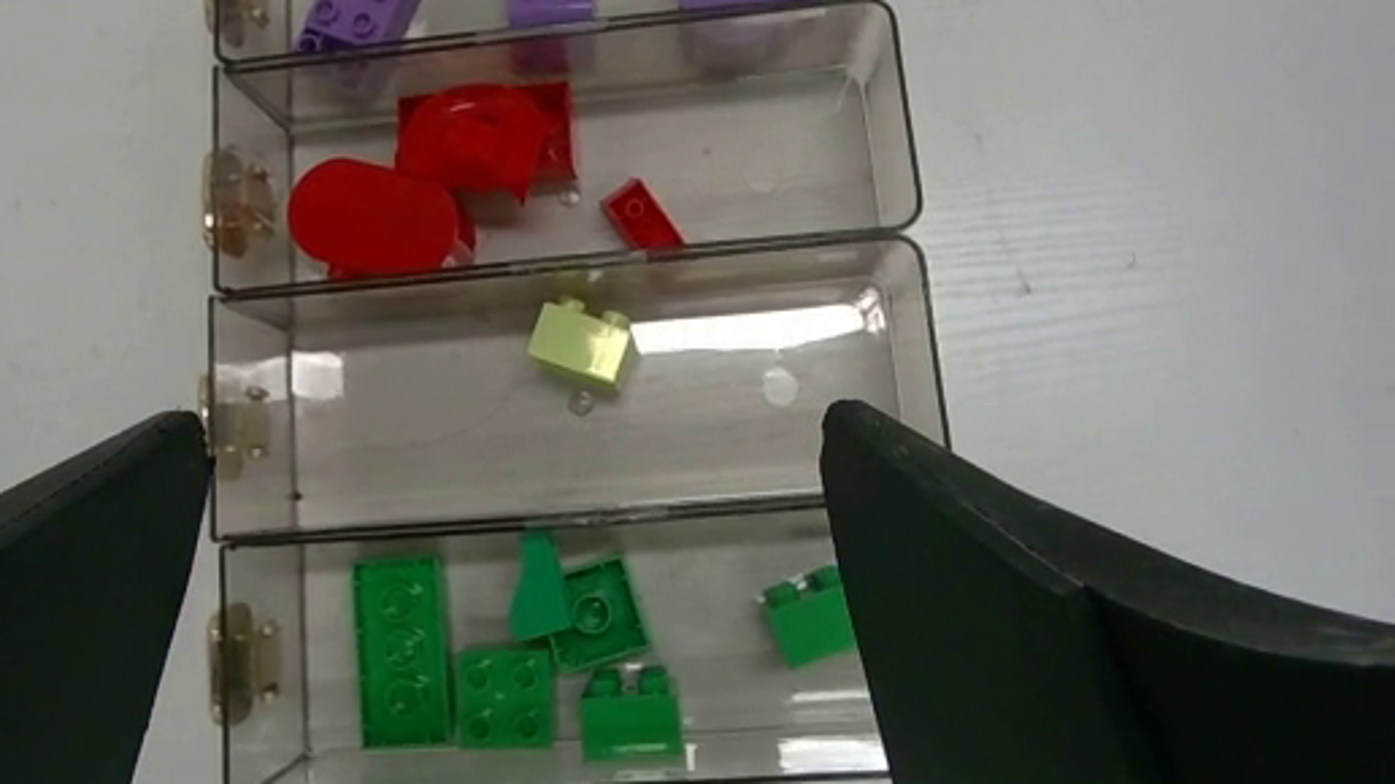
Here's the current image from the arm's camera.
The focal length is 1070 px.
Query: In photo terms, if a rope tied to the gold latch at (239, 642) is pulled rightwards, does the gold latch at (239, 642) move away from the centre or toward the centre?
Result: toward the centre
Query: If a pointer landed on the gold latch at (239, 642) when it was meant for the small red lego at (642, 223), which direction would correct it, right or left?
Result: right
